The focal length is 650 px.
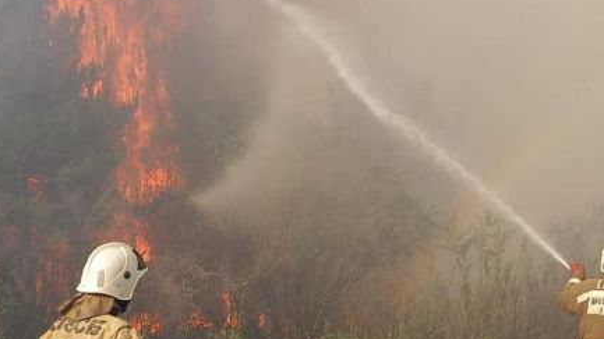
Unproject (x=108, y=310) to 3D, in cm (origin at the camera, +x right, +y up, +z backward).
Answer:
(-107, -78, -354)

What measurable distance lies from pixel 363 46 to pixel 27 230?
1613 centimetres

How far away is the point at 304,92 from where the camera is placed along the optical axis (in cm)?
2253

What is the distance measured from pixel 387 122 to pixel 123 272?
19.5 metres

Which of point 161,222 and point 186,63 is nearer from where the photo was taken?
point 161,222

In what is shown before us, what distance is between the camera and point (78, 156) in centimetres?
1732

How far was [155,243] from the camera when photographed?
1514cm

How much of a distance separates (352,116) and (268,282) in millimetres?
9388

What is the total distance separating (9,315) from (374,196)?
9.59 meters

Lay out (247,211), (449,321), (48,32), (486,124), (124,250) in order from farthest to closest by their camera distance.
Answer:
(486,124), (48,32), (247,211), (449,321), (124,250)

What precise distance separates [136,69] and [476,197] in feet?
38.0

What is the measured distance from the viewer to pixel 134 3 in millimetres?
22606

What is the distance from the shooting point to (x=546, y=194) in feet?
78.6

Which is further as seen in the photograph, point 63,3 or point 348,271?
point 63,3

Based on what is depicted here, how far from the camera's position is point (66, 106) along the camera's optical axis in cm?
1873

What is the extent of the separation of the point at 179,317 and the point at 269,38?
1367cm

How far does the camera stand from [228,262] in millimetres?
14678

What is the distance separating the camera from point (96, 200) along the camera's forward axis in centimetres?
1601

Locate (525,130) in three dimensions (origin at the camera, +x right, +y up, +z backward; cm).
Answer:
(905, 157, -2638)

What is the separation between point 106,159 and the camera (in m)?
17.3

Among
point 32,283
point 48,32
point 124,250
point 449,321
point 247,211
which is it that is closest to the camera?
point 124,250

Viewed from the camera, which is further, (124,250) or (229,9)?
(229,9)

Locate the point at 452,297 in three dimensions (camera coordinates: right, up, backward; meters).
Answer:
(3.14, -2.68, -13.42)
